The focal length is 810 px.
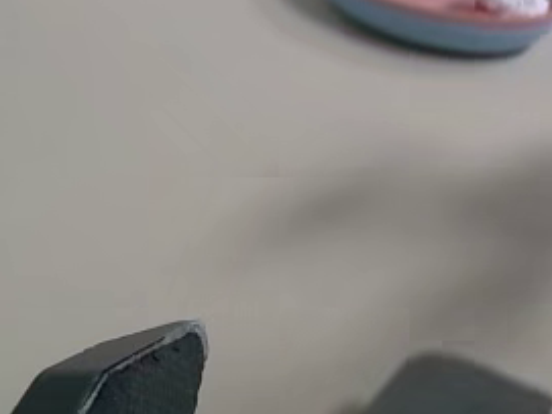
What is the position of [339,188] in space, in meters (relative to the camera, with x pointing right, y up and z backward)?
(0.030, 0.008, -0.380)

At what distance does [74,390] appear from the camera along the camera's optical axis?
7.6 cm

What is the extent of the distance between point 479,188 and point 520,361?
5.00 inches

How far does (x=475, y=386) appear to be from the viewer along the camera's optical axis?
0.749 ft

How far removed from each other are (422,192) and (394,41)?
19.7cm

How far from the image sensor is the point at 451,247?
34.9cm

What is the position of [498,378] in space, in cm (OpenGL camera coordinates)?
(6.6, -5.1, -23.0)

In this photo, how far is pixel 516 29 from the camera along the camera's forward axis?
534 millimetres

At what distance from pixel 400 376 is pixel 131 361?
17.5cm

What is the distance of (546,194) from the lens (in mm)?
398

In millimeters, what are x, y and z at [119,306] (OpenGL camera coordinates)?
(-54, -36, -292)

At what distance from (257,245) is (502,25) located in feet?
0.926

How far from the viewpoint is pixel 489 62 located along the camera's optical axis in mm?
547

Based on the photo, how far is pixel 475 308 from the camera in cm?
31.3

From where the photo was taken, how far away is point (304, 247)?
33.6cm

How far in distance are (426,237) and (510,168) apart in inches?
3.68

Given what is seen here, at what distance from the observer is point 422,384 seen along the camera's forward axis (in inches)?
9.23

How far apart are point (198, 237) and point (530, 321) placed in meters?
0.138
